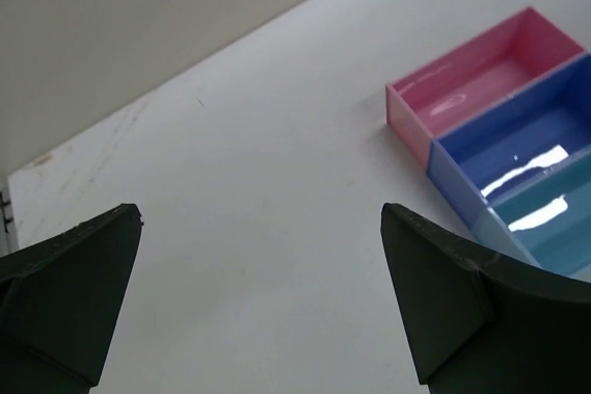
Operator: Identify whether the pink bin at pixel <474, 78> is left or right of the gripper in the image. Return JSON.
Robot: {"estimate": "right"}
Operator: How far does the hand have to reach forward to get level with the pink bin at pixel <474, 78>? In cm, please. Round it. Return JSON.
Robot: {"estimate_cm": 28}
